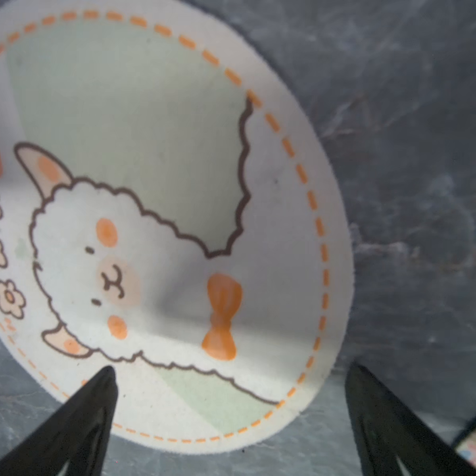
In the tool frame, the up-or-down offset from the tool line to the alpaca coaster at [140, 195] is 0.056 m up.
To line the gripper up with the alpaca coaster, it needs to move 0.033 m left.
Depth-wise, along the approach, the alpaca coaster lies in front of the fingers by 0.030 m.
